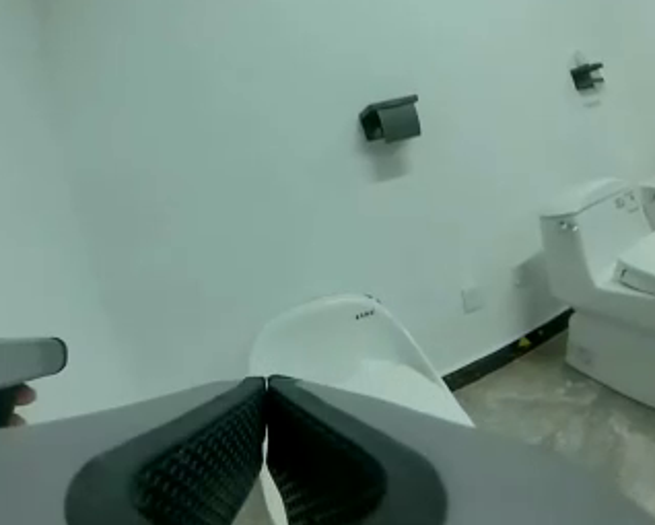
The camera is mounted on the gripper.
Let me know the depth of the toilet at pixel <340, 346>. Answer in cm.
74.6
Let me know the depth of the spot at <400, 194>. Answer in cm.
102.6
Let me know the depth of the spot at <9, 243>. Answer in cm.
54.1
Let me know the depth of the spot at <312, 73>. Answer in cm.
91.1
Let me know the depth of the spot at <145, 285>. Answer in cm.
91.5
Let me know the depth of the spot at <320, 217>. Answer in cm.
98.8
